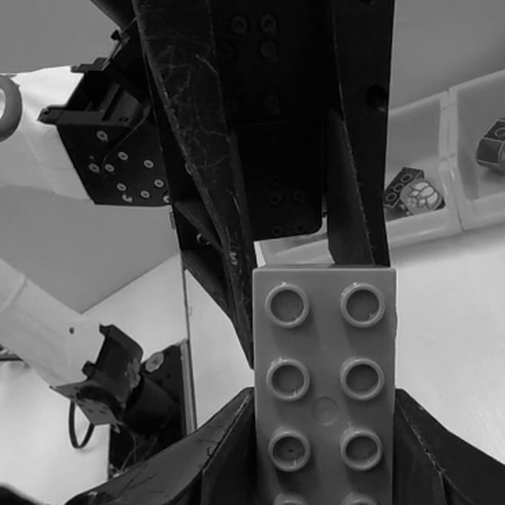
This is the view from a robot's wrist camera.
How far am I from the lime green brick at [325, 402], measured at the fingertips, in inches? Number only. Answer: 1.3
